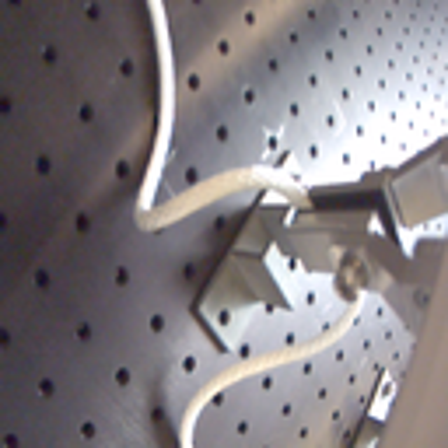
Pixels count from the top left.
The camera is 15.2 centimeters above the table.
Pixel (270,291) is 1.9 centimeters above the table.
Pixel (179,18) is 0.0 centimeters above the table.
